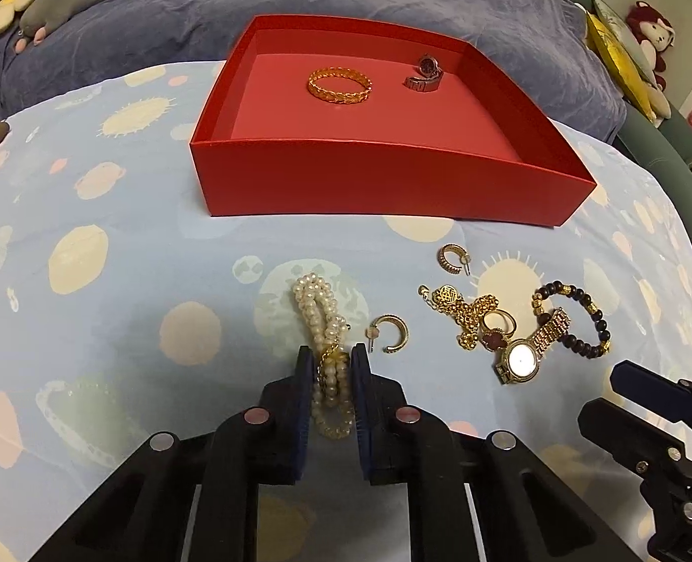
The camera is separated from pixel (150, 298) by 126 millimetres.
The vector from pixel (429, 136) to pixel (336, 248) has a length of 135 millimetres.
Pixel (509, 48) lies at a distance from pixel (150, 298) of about 926 millimetres.
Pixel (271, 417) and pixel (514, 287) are 153 millimetres apart.
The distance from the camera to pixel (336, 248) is 155 millimetres.
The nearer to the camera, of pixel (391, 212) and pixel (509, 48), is pixel (391, 212).
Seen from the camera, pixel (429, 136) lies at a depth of 219 millimetres.
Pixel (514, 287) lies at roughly 165 millimetres from the camera.
